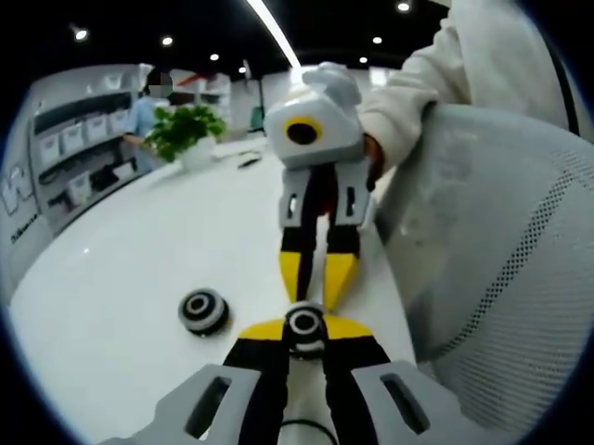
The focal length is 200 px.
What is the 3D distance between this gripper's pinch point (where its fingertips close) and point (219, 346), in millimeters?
74

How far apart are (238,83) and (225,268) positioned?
5039mm

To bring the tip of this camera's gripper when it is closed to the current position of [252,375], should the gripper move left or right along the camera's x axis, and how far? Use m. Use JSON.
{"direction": "left", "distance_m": 0.020}

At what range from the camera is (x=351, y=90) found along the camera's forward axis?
0.402 ft

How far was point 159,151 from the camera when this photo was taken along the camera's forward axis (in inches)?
23.08

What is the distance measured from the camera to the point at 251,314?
14.9 centimetres

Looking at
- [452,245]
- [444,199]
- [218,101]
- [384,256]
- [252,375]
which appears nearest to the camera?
[252,375]

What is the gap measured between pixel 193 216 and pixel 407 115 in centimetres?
37.9

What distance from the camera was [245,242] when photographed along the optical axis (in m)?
0.24

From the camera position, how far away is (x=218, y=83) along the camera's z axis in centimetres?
325.7

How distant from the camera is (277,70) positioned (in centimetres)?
371.7

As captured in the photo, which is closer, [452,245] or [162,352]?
[162,352]

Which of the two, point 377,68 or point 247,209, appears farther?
point 377,68

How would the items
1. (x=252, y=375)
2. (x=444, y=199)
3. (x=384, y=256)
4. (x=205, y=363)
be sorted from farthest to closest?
(x=384, y=256) → (x=444, y=199) → (x=205, y=363) → (x=252, y=375)

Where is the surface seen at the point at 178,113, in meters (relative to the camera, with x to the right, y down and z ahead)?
(-0.478, -0.443, 0.566)

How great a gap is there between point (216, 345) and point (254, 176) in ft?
1.47

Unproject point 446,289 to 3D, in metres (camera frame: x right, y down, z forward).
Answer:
(0.125, 0.054, 0.130)

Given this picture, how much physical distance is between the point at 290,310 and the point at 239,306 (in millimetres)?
52

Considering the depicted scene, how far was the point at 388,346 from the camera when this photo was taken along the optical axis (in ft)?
0.38

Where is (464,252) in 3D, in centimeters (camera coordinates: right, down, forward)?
(13.6, 2.1, 12.3)

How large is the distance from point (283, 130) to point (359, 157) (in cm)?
6.9

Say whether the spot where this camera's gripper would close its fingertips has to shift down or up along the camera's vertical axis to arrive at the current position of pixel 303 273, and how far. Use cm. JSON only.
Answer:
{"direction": "up", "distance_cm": 2.1}

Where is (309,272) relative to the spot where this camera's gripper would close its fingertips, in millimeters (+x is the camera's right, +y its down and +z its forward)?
(3, -20, 50)

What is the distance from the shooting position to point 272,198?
1.178ft

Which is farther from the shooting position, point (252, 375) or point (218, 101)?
point (218, 101)

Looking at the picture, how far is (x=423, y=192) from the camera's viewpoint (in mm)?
199

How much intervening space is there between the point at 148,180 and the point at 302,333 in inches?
41.70
